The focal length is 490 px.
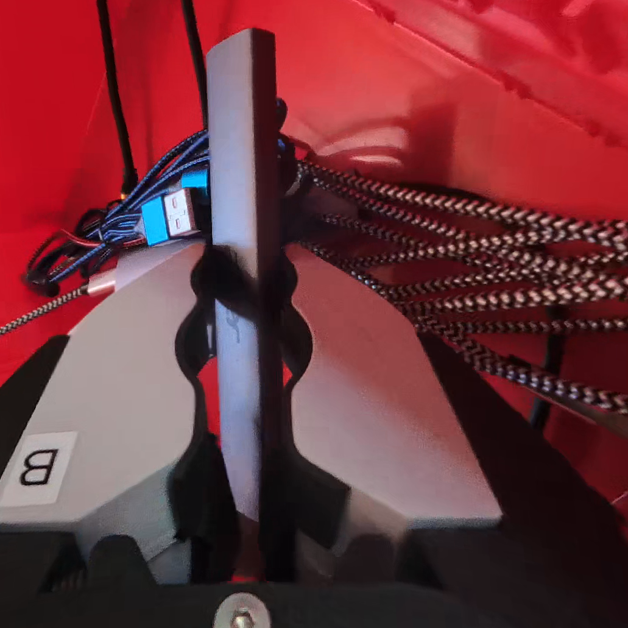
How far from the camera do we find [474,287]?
0.133 metres

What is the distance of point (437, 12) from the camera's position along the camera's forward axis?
0.109 m

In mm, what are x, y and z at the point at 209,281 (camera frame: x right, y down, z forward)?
(-27, -8, 119)

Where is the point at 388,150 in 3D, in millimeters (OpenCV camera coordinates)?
(22, -52, 156)

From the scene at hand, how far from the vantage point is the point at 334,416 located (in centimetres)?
7.9

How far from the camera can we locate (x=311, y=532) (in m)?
0.077

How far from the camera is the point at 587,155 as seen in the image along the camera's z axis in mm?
128

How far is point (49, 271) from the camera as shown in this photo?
22.0 cm

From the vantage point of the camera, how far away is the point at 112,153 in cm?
23.8

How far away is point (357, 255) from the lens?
15.6cm

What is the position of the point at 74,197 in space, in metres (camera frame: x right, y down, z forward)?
(-0.139, -0.067, 0.263)

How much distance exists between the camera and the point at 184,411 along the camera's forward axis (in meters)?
0.077
